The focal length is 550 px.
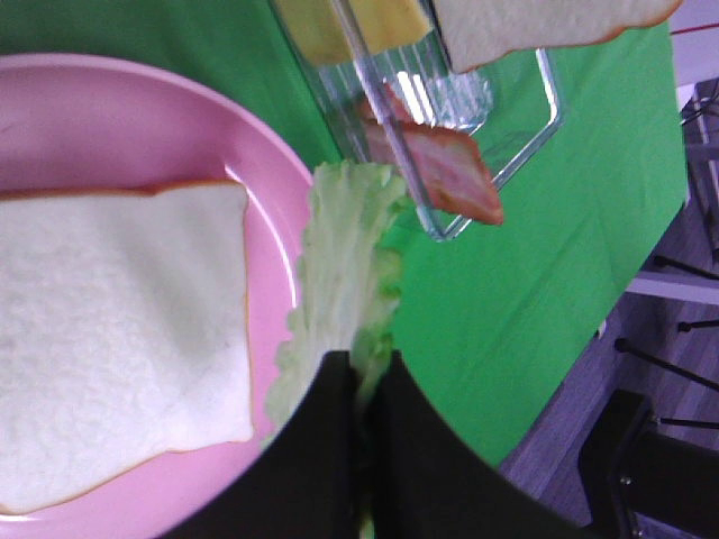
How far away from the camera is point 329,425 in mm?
86

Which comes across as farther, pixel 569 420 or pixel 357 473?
pixel 569 420

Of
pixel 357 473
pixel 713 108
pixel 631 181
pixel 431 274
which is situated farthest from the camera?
pixel 713 108

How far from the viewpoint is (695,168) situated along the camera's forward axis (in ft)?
8.517

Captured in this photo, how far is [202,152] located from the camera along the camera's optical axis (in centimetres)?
21.5

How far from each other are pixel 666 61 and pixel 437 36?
1.151 ft

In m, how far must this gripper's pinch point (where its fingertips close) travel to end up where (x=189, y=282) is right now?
0.100

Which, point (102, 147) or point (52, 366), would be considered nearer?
point (52, 366)

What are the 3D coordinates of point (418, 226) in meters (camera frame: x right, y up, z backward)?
(0.036, 0.011, -0.324)

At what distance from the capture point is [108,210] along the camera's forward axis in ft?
0.599

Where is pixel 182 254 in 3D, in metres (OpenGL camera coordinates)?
(-0.062, -0.003, -0.198)

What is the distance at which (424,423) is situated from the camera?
0.087 metres

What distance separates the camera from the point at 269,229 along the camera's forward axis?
0.791 ft

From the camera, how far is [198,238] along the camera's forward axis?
20.2 cm

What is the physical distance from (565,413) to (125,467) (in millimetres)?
1883

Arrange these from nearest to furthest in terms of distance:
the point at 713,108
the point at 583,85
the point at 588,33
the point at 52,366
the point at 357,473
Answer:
the point at 357,473 < the point at 52,366 < the point at 588,33 < the point at 583,85 < the point at 713,108

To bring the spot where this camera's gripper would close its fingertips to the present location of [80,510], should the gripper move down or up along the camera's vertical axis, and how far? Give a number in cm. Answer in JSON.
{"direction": "down", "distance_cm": 6.4}

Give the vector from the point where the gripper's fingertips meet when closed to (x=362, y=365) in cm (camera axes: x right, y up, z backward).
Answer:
(0.1, 0.8, 1.3)

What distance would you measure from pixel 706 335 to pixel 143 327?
3105mm

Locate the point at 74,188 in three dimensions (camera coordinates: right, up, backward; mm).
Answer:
(-95, 19, -187)

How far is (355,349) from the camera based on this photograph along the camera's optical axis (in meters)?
0.113

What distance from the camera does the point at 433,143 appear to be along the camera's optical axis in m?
0.227

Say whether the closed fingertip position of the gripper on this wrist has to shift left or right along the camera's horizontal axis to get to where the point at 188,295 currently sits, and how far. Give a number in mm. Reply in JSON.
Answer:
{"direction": "left", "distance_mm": 60}

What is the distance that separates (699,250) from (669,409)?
0.797 m

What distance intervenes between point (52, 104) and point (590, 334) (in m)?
0.444

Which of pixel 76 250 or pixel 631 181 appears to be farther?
pixel 631 181

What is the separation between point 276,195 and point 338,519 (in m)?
0.181
